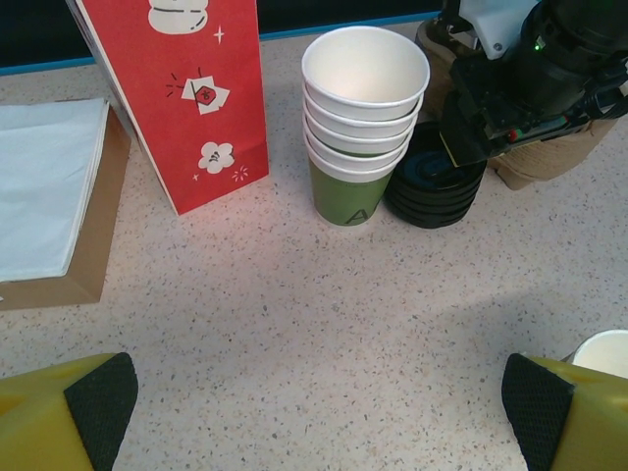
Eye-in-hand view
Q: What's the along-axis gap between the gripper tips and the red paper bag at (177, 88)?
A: The red paper bag at (177, 88) is 23.8 centimetres ahead.
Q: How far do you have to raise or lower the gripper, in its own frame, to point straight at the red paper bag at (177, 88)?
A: In the gripper frame, the vertical correction needed to align with the red paper bag at (177, 88) is 4.1 centimetres up.
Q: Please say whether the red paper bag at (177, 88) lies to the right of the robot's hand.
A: No
